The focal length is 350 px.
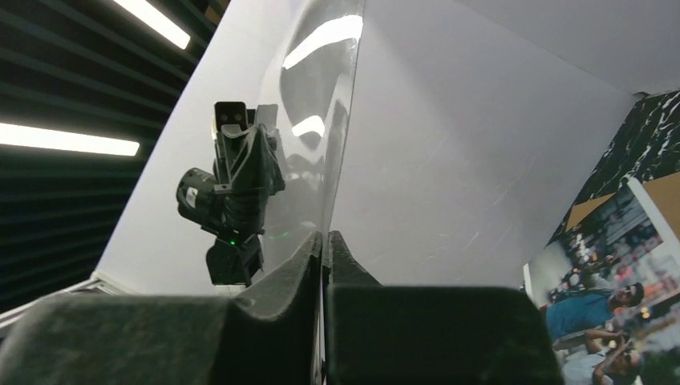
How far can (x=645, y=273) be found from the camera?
51.7 centimetres

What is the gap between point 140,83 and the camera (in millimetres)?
2376

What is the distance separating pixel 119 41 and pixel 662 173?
263.3cm

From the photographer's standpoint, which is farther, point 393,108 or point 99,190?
point 99,190

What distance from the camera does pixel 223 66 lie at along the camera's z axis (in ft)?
2.785

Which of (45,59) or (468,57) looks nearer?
(468,57)

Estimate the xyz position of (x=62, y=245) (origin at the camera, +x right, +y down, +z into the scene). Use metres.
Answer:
(-2.068, 0.370, 2.560)

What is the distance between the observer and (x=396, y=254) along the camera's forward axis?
852 mm

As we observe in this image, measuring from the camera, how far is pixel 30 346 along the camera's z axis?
0.100 feet

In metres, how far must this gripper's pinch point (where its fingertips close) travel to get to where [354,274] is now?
0.058

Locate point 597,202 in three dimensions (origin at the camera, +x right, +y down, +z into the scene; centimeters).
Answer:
(52.2, 1.3, 70.0)

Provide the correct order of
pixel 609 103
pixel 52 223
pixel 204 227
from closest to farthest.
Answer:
pixel 204 227 < pixel 609 103 < pixel 52 223

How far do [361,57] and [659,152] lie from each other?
61.8cm

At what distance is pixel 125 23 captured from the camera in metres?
2.113

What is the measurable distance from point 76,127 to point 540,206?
2596mm

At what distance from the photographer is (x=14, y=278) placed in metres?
2.389

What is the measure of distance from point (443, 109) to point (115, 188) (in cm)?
272.6

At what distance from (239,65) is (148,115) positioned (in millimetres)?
2096

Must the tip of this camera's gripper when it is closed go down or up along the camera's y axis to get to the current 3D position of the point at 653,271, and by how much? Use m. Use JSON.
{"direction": "down", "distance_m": 0.093}

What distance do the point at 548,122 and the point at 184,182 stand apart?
0.787 m

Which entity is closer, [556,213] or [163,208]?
[556,213]

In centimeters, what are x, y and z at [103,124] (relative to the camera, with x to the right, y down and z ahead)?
(-160.2, -48.1, 232.0)

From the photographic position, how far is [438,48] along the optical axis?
32.04 inches

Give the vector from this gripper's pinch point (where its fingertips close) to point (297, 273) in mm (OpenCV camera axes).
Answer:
(-4, 3, -55)

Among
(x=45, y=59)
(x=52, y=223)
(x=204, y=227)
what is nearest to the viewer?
(x=204, y=227)

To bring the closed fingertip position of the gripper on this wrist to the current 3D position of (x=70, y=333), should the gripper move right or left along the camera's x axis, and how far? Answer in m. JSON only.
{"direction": "left", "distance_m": 0.017}

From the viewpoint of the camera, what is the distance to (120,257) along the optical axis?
91.0cm
